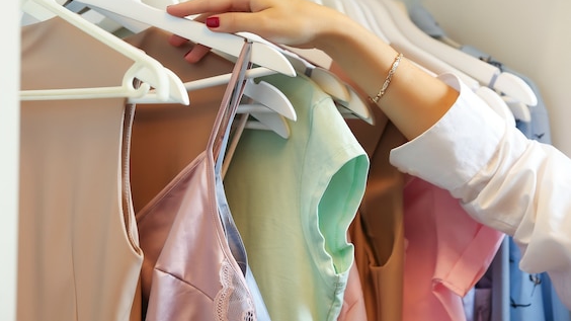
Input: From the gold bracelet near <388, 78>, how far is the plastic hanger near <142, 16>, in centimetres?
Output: Around 27.8 centimetres.
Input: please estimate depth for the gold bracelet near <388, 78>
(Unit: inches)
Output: Around 51.3 inches.
